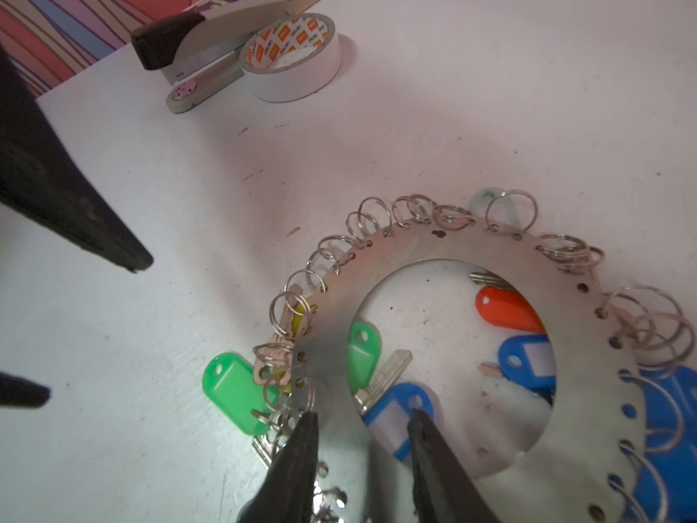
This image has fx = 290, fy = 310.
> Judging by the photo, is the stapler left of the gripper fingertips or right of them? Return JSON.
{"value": "left"}
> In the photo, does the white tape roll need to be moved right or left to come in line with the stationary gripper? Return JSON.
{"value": "right"}
